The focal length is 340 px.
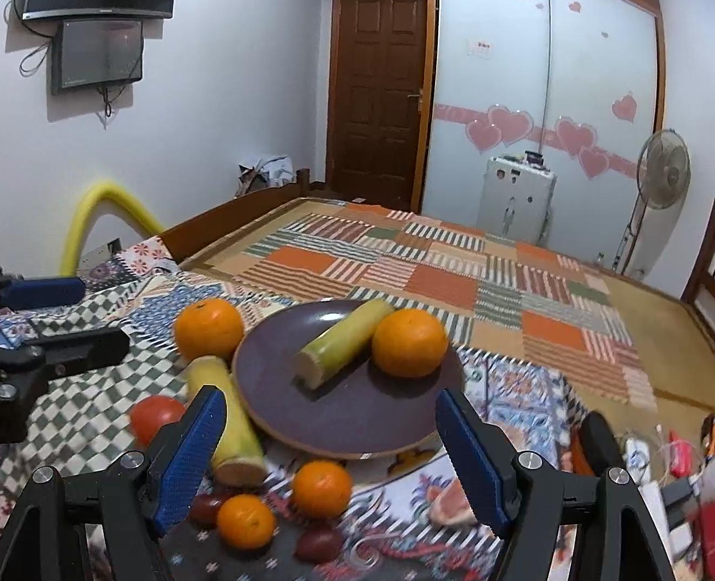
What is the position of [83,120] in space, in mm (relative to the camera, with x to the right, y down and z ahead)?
(-1009, -671, 841)

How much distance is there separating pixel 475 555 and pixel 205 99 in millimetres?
1940

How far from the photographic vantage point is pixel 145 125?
1.142 metres

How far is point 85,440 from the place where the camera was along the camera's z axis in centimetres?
18.3

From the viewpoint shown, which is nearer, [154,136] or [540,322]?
[540,322]

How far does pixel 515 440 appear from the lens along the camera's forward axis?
21.4cm

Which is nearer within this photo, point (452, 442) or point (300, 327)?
point (452, 442)

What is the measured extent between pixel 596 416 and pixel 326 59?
117.42 inches

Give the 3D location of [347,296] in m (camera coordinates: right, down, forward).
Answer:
(-0.023, 0.014, 0.775)

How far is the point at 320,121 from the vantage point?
2664 millimetres

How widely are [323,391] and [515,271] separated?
0.904m

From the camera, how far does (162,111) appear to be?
1207 millimetres

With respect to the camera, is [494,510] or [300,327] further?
[300,327]

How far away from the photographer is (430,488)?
7.97 inches

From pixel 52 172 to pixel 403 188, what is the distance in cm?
245.8

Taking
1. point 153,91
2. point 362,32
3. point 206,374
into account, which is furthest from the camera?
point 362,32

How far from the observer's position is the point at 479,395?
11.27 inches

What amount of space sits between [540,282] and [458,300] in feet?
1.178

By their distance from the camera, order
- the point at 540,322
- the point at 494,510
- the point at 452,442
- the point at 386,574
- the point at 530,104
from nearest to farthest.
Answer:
the point at 494,510
the point at 452,442
the point at 386,574
the point at 540,322
the point at 530,104

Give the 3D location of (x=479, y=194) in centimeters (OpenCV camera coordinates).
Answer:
(77.2, -60.3, 197.4)

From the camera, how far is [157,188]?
132.4 centimetres

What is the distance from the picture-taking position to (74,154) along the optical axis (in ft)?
2.808

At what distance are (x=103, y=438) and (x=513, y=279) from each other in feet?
3.315
